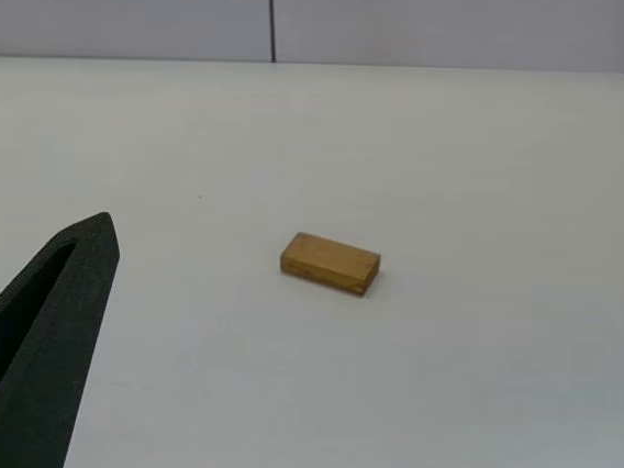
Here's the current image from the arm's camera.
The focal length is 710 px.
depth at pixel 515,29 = 680 mm
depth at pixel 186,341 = 415 mm
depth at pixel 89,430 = 366 mm
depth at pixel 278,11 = 687 mm
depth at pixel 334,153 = 585 mm
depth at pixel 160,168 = 570 mm
